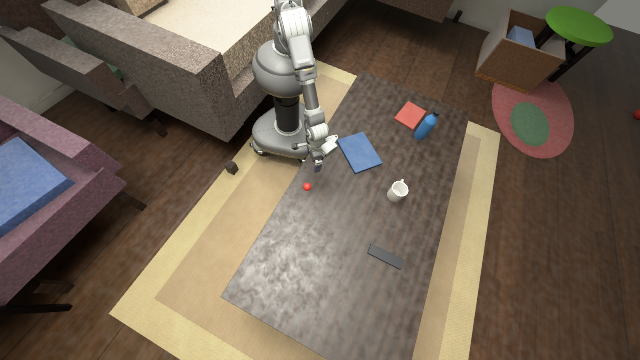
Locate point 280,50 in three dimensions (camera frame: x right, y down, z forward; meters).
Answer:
(-0.187, -0.614, 1.103)

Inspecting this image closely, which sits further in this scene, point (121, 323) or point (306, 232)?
point (121, 323)

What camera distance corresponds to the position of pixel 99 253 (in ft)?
4.767

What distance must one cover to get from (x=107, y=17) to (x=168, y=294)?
150.9cm

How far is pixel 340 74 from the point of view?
2.334 m

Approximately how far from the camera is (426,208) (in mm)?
1252

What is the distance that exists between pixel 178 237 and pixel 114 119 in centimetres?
121.7

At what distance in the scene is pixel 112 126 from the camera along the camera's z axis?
73.64 inches

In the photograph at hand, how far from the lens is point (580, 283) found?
5.302 ft

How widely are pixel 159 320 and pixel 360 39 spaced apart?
3.065 metres

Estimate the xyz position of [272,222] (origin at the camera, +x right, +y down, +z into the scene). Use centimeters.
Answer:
(-23.5, 21.0, 115.0)

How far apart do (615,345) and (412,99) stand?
201.3 cm

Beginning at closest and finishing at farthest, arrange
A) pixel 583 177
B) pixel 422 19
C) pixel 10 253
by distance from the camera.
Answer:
pixel 10 253 < pixel 583 177 < pixel 422 19

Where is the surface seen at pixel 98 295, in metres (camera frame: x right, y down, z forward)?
(-1.290, 0.673, 1.354)

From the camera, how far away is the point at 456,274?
5.101ft

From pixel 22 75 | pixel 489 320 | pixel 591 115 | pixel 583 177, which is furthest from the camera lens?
pixel 591 115

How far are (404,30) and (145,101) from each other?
2.822 meters

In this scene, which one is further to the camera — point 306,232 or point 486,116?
point 486,116

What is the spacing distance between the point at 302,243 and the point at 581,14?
358.3cm

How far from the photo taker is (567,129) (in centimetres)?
226.7

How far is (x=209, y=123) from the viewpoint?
139.3 cm

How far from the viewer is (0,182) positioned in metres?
1.053

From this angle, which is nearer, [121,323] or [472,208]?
[121,323]
